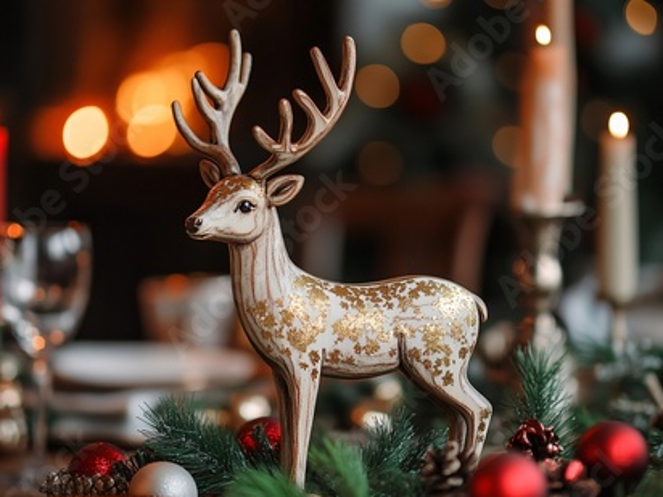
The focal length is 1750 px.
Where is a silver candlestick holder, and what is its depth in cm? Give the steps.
Location: (541, 275)
Opposite edges: (536, 346), (547, 213)
Span in the image = √((547 − 536)² + (346 − 213)²) = 133 px
True span ≈ 11.9 cm
Depth = focal length × true span ÷ span in the image = 1750 × 11.9 ÷ 133 = 156.6 cm
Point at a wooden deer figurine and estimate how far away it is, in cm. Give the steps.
Location: (317, 304)
Opposite edges: (195, 76), (469, 462)
Span in the image = √((469 − 195)² + (462 − 76)²) = 473 px
True span ≈ 33.1 cm
Depth = focal length × true span ÷ span in the image = 1750 × 33.1 ÷ 473 = 122.5 cm
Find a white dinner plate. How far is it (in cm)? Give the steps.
Location: (150, 365)
Opposite edges: (52, 362), (253, 367)
Span in the image = √((253 − 52)² + (367 − 362)²) = 201 px
True span ≈ 22.2 cm
Depth = focal length × true span ÷ span in the image = 1750 × 22.2 ÷ 201 = 193.3 cm
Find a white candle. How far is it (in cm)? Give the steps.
Location: (617, 213)
Opposite edges: (617, 113), (617, 304)
Span in the image = 304 − 113 = 191 px
True span ≈ 19.2 cm
Depth = focal length × true span ÷ span in the image = 1750 × 19.2 ÷ 191 = 175.9 cm
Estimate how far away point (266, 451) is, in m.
1.271
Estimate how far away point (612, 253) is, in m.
1.759
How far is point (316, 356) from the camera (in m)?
1.220
